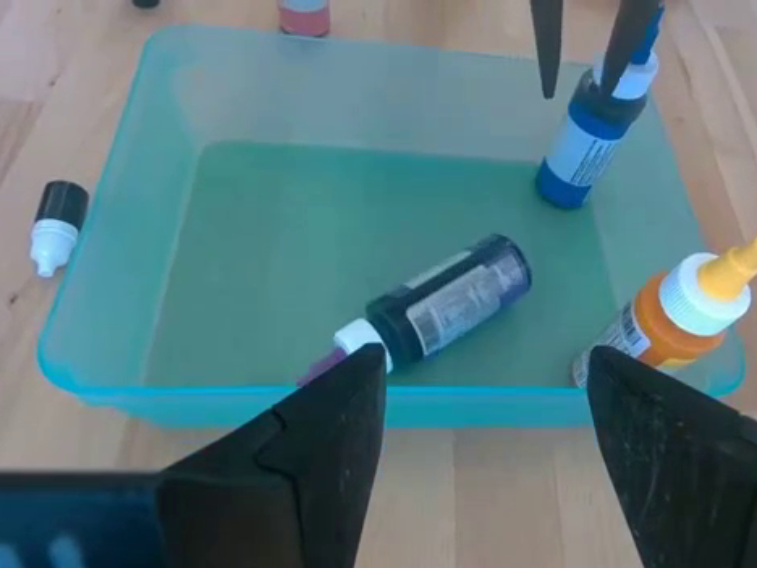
1. Q: lateral offset of the dark bottle at column 434, row 305 from the end effector's fingertips. In m, please.
left 0.012m
2. Tell me the horizontal and vertical moves to align the end effector with the blue bottle at column 584, row 143. In m, please.
right 0.067m and up 0.031m
3. To center the gripper on the teal bin at column 97, row 259, go left or right?
left
4. What's the camera depth reading for the teal bin at column 97, row 259, in m?
around 0.198m
